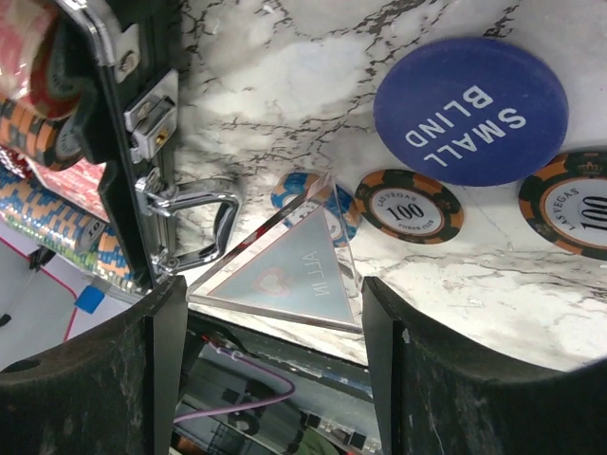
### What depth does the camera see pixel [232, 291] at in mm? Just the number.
150

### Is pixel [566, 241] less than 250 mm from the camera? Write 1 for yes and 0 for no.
1

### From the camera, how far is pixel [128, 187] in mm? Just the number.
165

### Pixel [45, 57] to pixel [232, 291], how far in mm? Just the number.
91

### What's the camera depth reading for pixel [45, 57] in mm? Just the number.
99

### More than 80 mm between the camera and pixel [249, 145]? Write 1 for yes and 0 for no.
1

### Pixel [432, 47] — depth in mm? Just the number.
96

